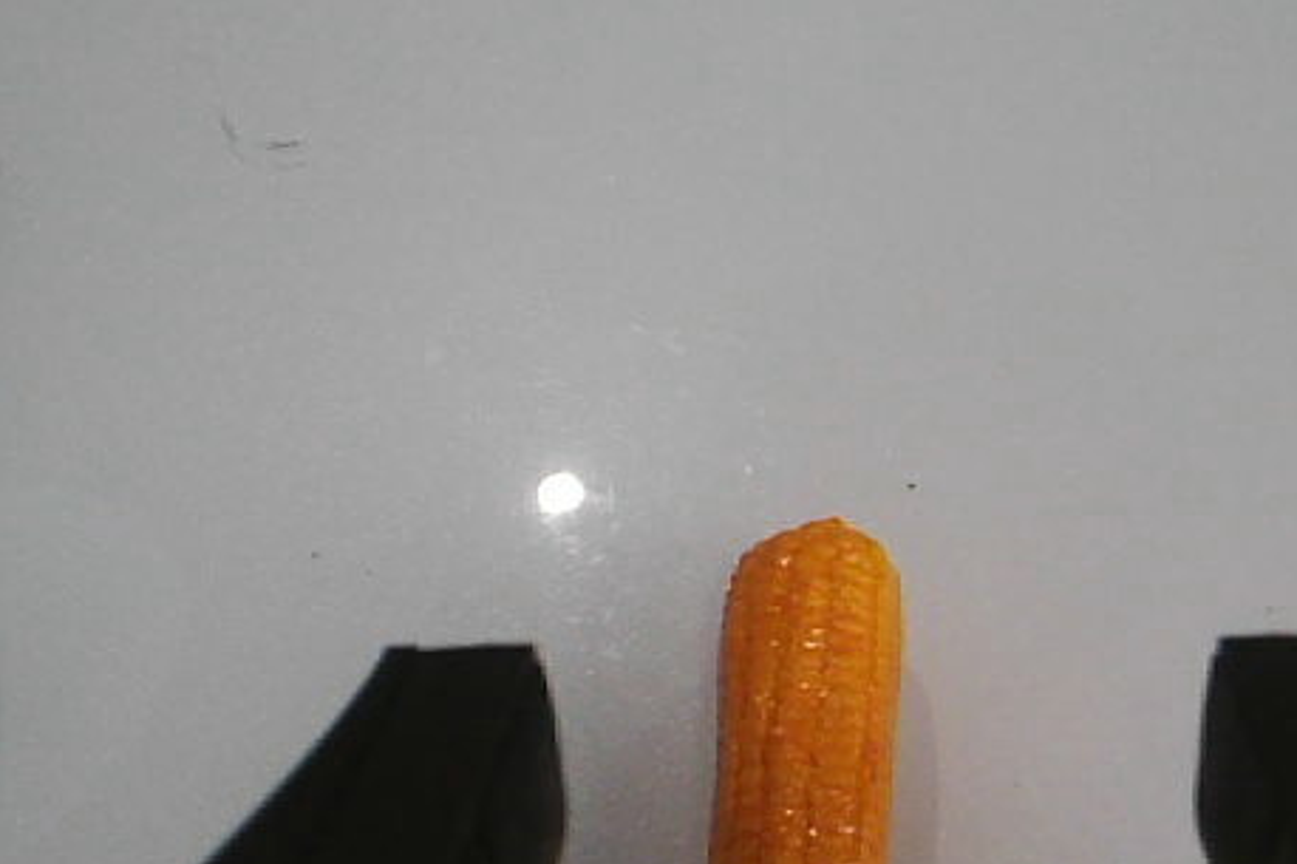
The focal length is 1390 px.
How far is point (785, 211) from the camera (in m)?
0.453
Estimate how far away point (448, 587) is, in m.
0.373
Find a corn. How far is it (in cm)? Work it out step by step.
Pixel: (808, 712)
Edge pixels: (717, 796), (890, 806)
Size in pixels = √((890 - 717)² + (806 - 796)²) = 173 px
Actual size ≈ 3.8 cm
Distance from the camera = focal length · actual size / size in pixels = 1390 · 3.8 / 173 = 30.5 cm
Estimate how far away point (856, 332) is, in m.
0.425
